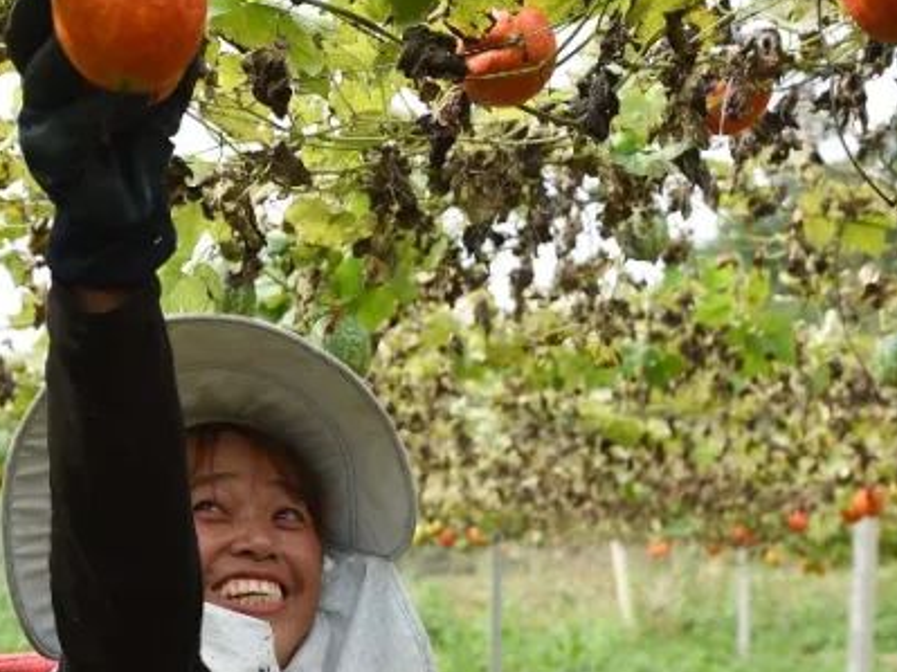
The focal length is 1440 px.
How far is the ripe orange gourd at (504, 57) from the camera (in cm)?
184.7
